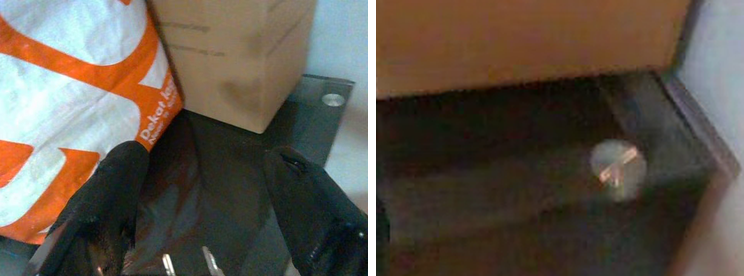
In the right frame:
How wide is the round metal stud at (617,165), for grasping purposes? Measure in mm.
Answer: ~27 mm
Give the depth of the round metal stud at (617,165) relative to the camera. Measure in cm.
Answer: ~31.4 cm
